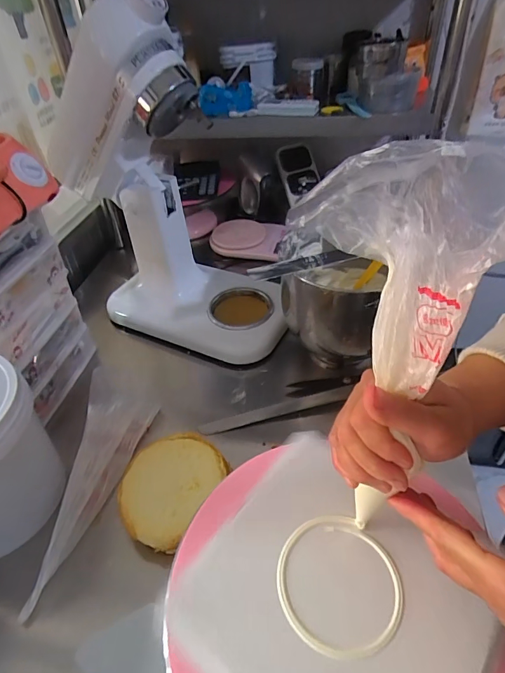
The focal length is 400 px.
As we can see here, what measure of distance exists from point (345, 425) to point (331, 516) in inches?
5.55

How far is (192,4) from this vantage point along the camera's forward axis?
814mm

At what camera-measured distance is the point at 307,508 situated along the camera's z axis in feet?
1.26

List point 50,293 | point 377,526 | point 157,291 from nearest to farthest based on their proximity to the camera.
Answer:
point 377,526 → point 50,293 → point 157,291

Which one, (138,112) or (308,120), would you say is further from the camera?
(308,120)

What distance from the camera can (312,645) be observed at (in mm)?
307

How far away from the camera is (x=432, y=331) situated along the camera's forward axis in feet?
0.73

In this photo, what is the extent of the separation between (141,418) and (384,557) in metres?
0.41

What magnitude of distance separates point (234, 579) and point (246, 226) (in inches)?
32.28

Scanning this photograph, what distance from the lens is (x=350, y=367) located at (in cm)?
71.5

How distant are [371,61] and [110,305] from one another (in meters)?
0.67

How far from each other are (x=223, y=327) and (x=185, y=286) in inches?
5.82

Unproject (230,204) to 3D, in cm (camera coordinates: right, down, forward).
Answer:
(-6.4, -37.9, 114.7)

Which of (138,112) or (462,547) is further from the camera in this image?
(138,112)

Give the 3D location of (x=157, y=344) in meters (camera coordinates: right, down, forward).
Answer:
(-0.189, 0.015, 0.794)

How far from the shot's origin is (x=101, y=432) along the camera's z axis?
595 mm

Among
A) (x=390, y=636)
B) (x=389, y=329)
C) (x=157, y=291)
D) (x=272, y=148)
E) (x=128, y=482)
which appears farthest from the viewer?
(x=272, y=148)

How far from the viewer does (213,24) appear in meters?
0.89

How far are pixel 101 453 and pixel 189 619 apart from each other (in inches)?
12.35

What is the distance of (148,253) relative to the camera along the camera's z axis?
0.75 m

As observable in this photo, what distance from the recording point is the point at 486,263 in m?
0.17

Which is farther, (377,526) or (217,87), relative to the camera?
(217,87)

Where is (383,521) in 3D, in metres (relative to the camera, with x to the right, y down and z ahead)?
(0.121, 0.170, 0.373)
